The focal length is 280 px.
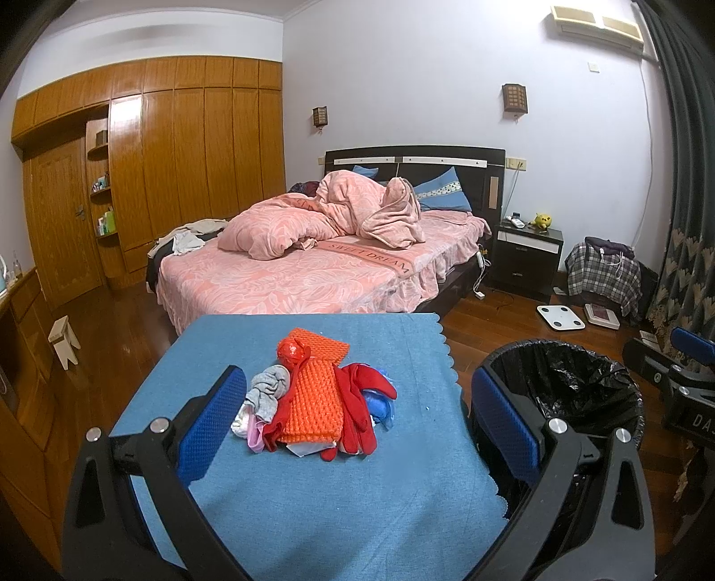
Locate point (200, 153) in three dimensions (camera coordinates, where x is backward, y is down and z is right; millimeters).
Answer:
(-2459, -1614, -1828)

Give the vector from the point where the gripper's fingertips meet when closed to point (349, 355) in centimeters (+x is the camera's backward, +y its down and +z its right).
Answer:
(-37.0, 8.0, -1.9)

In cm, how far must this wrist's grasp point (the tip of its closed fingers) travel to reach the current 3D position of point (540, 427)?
8.7

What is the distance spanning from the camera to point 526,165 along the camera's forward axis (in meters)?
1.688

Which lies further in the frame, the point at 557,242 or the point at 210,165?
the point at 210,165

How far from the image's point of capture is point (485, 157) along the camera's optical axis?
6.048ft

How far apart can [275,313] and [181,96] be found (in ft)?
10.134

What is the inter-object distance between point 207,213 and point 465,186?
2.792 metres

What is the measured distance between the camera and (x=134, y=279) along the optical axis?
224.6 cm

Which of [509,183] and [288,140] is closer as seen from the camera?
[509,183]

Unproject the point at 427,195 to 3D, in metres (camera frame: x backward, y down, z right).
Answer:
(-2.018, -0.768, 0.533)

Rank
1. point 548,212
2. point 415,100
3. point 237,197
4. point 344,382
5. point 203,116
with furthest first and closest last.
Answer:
point 237,197 → point 203,116 → point 415,100 → point 548,212 → point 344,382

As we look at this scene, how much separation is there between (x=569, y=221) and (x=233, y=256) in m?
2.294

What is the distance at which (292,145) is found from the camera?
3.233 metres

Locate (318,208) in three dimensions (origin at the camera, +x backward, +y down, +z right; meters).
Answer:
(-1.430, -0.465, -0.222)

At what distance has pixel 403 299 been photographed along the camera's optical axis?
109.6 cm

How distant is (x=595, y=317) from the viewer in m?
1.334

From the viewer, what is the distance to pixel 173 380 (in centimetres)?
42.1

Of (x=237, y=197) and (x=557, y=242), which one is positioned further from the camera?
(x=237, y=197)

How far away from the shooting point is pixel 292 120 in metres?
3.066

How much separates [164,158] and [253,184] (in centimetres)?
128.6

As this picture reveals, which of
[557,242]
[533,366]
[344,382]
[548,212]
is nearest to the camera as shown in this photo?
[344,382]

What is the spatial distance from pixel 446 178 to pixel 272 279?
5.559 ft

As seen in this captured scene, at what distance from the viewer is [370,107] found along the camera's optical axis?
2348 mm

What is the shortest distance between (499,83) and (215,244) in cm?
243.6

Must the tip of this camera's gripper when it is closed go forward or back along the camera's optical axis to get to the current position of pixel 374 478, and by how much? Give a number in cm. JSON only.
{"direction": "forward", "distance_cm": 14.6}

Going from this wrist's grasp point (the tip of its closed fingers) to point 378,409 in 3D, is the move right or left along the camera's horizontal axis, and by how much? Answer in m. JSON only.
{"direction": "right", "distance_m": 0.026}
